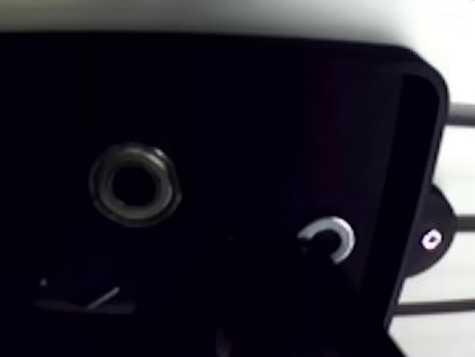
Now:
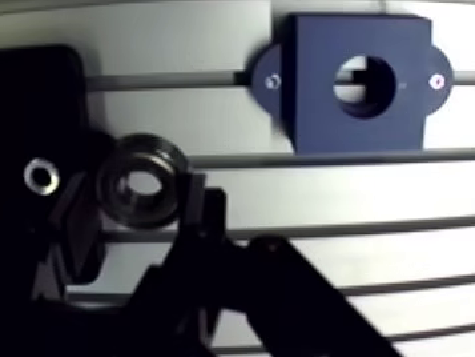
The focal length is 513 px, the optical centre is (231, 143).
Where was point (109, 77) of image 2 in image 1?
[444, 103]
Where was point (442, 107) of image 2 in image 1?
out of view
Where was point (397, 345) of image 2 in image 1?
out of view
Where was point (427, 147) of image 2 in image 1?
out of view
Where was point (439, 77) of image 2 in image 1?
out of view
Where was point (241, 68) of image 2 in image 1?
out of view
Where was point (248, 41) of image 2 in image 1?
out of view
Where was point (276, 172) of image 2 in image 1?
out of view
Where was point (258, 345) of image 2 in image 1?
out of view
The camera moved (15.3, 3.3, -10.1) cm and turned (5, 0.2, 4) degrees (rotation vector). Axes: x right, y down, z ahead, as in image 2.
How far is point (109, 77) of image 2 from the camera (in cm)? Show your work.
Same point in image 1: (444, 103)
Lens distortion: too large to triangulate
Estimated depth ≈ 29.0 cm
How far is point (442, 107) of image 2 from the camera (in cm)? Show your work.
Same point in image 1: out of view, so can't triangulate
Estimated depth ≈ 29.3 cm
